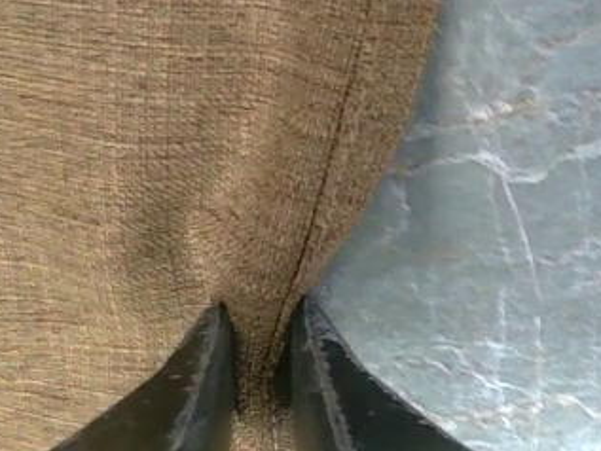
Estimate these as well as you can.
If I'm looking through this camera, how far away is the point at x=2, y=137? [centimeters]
Around 13.2 centimeters.
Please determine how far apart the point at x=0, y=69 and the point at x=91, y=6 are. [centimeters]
Roughly 1.8 centimeters in a straight line.
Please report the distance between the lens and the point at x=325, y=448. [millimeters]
88 millimeters or so.
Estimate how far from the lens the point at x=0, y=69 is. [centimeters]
Its depth is about 12.6 centimeters.
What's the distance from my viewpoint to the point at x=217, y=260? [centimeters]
14.3 centimeters from the camera.
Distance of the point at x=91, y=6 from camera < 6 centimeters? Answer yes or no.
No.
